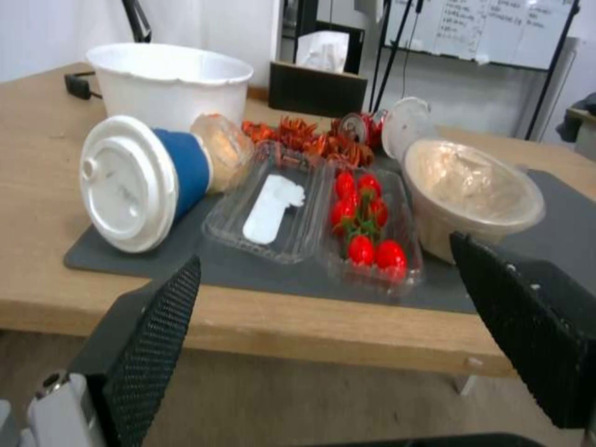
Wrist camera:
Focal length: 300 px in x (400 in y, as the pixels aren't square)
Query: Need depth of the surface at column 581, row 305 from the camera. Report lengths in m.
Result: 0.072
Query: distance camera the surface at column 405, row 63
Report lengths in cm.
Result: 270.3
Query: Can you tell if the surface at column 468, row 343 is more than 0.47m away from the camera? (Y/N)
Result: N
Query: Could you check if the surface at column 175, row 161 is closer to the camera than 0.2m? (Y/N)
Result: N
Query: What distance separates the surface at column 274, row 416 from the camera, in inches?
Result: 38.4
